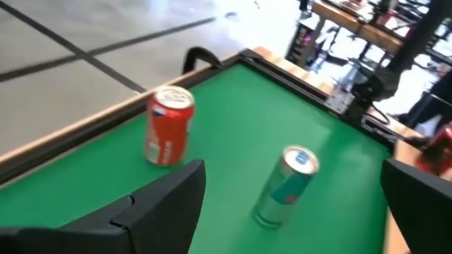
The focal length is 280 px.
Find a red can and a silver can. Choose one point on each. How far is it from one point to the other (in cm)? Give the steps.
Red can: at (169, 125), depth ≈ 38.8 cm
Silver can: at (286, 184), depth ≈ 37.2 cm
Offset in the image plane ≈ 18.0 cm
Depth offset = 38.8 - 37.2 = 1.6 cm
Straight-line distance = √(offset in the image plane² + depth offset²) = √(18.0² + 1.6²) = 18.1 cm
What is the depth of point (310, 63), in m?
2.49
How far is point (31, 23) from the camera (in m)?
1.85
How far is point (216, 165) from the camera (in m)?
0.50
